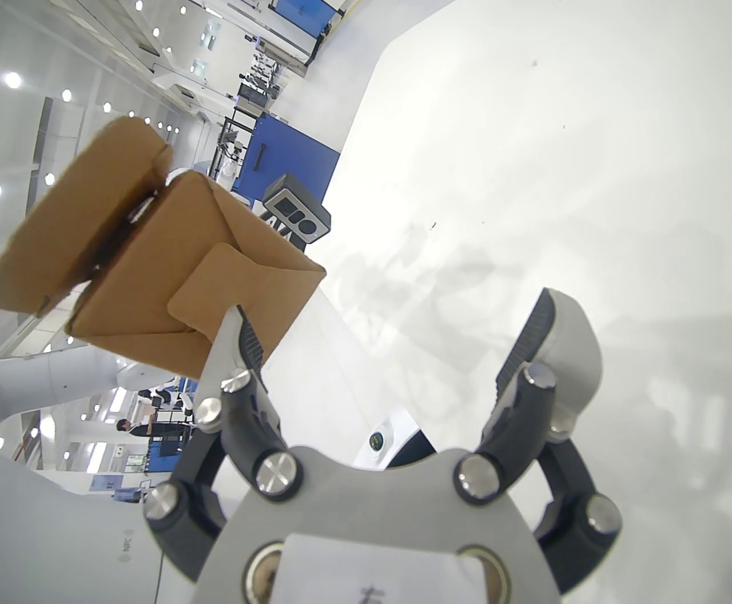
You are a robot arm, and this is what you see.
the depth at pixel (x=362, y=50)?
297.6 centimeters
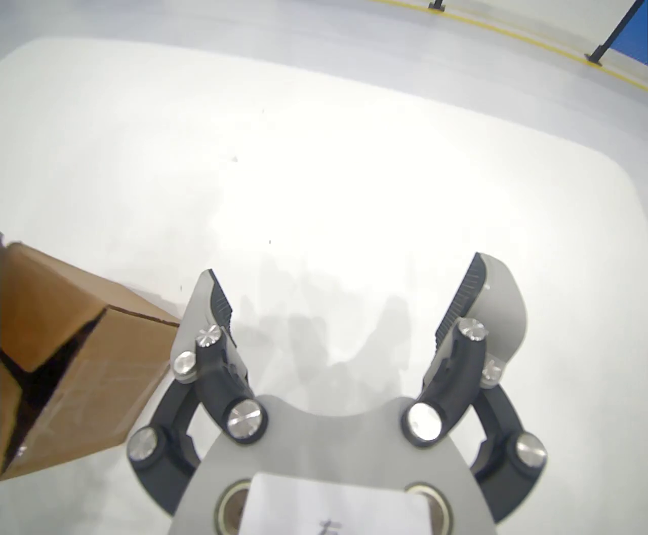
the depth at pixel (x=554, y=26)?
175.9 centimeters
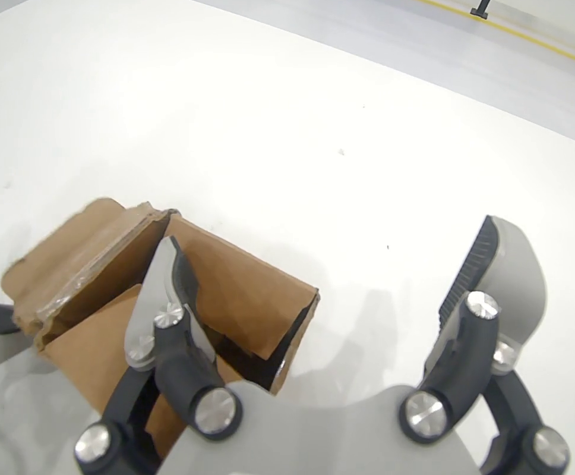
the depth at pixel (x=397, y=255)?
21.8 centimeters
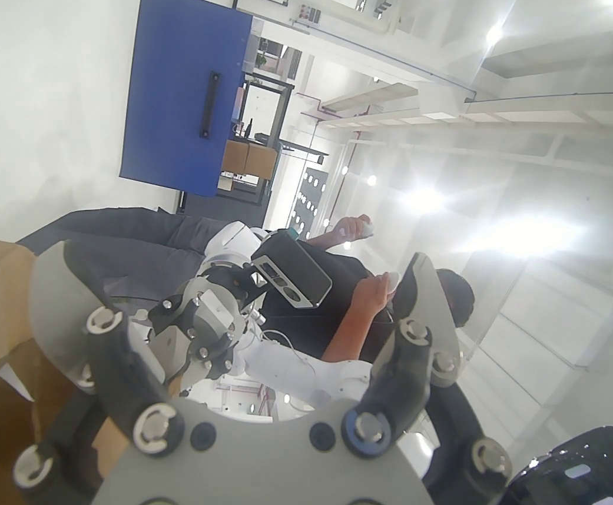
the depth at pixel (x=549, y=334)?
435.0 centimeters
